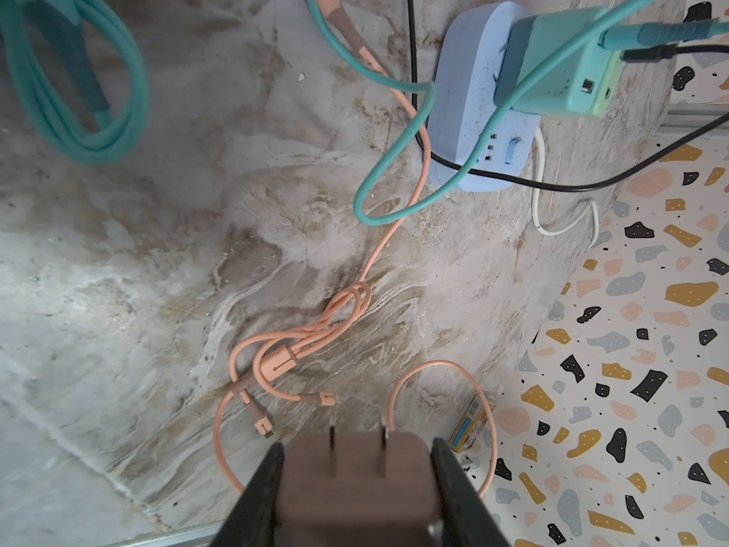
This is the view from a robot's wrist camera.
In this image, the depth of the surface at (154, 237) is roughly 13 cm.
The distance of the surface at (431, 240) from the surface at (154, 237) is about 20 cm.
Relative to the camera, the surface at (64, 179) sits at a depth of 11 cm.
